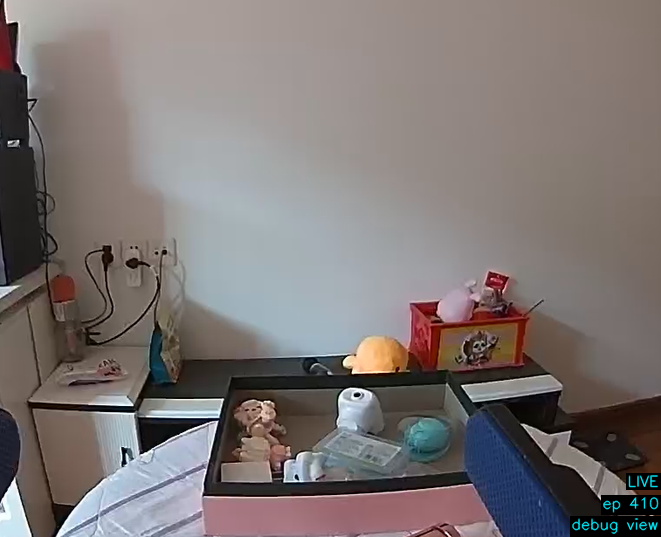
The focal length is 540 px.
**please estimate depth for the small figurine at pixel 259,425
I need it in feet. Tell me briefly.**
Approximately 2 feet.

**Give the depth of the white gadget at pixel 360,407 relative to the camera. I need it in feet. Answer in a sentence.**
The camera is 2 feet from the white gadget at pixel 360,407.

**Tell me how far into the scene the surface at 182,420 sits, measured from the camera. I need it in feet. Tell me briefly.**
Roughly 4 feet from the viewpoint.

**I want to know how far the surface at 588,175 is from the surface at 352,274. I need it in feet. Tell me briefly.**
Around 3 feet.

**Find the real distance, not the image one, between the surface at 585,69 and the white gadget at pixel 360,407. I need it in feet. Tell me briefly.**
5 feet or so.

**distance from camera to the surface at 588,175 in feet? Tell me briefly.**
About 6 feet.

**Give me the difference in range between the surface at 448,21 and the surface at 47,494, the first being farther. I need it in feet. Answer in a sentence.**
It's 1 foot deeper.

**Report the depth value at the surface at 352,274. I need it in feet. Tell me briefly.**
About 6 feet.

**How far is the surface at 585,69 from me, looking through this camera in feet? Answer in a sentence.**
Its depth is about 6 feet.

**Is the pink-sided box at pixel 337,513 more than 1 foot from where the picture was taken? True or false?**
True

